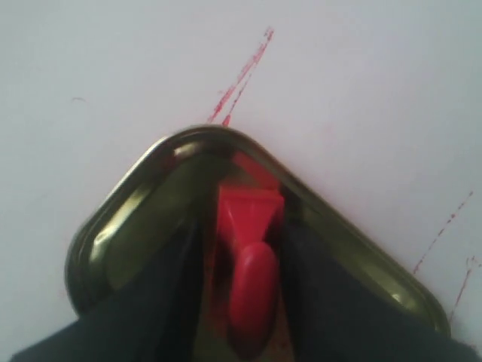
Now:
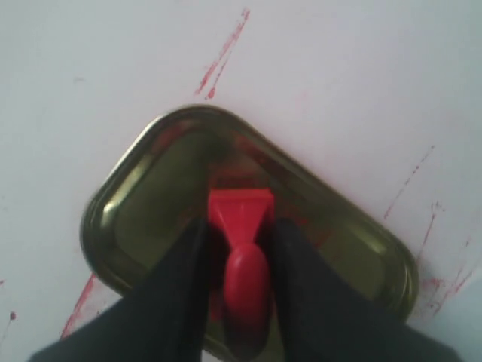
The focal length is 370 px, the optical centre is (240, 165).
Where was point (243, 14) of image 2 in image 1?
[266, 34]
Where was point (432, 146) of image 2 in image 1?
[471, 192]
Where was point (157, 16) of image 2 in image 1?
[171, 30]
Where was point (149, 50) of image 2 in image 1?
[160, 65]
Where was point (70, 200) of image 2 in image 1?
[58, 227]
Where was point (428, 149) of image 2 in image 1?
[466, 196]
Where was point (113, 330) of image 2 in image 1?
on the gripper
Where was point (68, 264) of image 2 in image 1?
[50, 300]
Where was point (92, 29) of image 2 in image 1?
[98, 39]
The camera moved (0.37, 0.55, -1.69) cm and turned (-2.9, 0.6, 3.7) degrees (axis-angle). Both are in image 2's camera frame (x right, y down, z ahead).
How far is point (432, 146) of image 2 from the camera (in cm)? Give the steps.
Same point in image 1: (471, 192)
Lens distortion: small
With the camera's turn undone = (471, 192) rotated by (2.9, -0.6, -3.7) degrees = (466, 158)
Shift in x = 466 - 432 = 34 px
Pixels from centre = 466 - 240 = 226 px
Depth = (focal length · move right - pixels from centre · move ahead) / shift = (370 · 0.37 - 226 · (-1.69)) / 34 = (136.9 - (-381.94)) / 34 = 518.84 / 34 = 15.3 cm
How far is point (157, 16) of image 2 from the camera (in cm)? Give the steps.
Same point in image 1: (171, 30)
Lens distortion: small
With the camera's turn undone = (171, 30) rotated by (2.9, -0.6, -3.7) degrees = (156, 13)
Shift in y = 13 - 16 = -3 px, too small to triangulate
Depth by eye ≈ 14.1 cm
